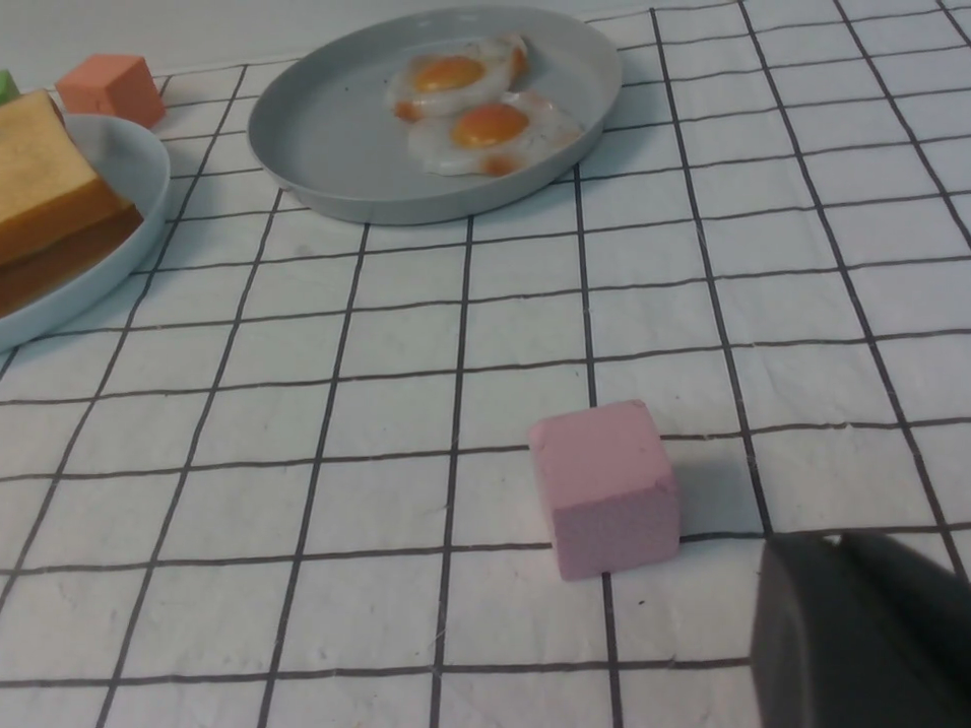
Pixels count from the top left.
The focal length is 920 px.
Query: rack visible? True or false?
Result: false
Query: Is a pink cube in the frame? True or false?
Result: true
